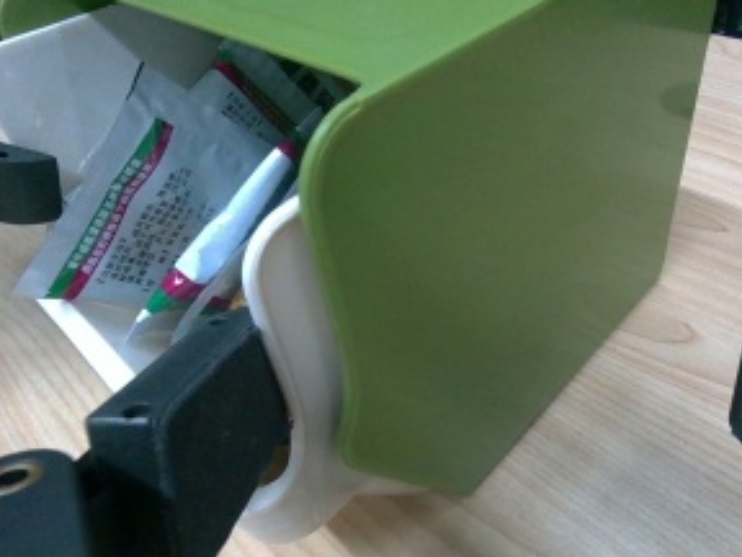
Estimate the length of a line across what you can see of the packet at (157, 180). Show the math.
True span ≈ 7.0 cm
Edges: (80, 298), (206, 106)
Span in pixels = √((206 - 80)² + (298 - 106)²) = 230 px
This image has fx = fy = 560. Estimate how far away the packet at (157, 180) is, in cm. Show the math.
Depth = focal length · true span / span in pixels = 560 · 7.0 / 230 = 17.0 cm
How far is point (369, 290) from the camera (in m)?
0.094
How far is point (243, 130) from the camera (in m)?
0.178
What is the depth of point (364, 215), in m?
0.086
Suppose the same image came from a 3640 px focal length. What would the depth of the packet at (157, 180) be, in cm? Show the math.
Depth = focal length · true span / span in pixels = 3640 · 7.0 / 230 = 110.8 cm
